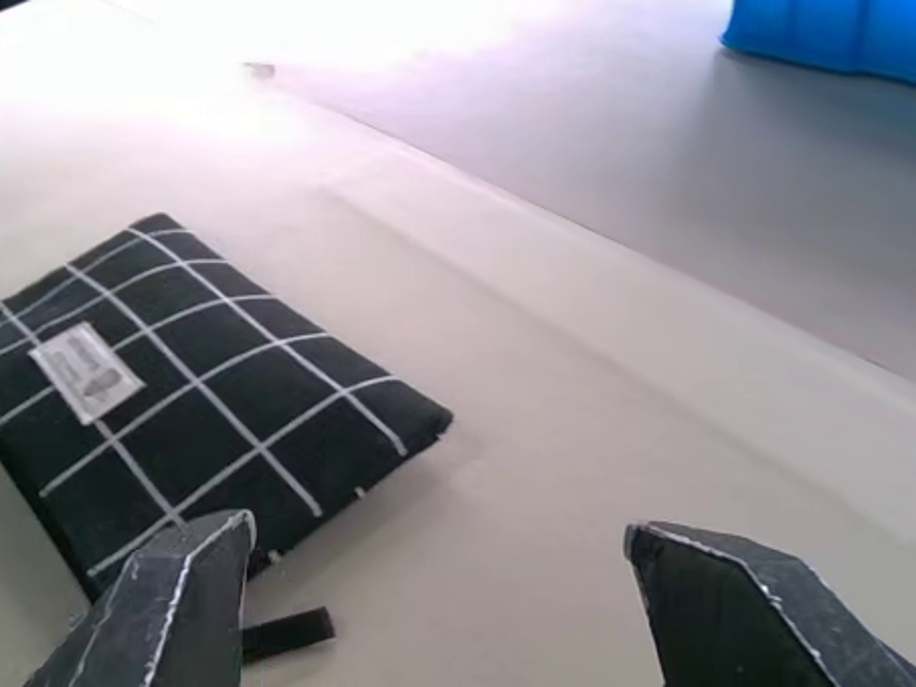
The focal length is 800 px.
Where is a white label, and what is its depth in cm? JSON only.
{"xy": [87, 372], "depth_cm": 28.5}
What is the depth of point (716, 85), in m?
0.402
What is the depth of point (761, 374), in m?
0.264
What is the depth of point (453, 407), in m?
0.275
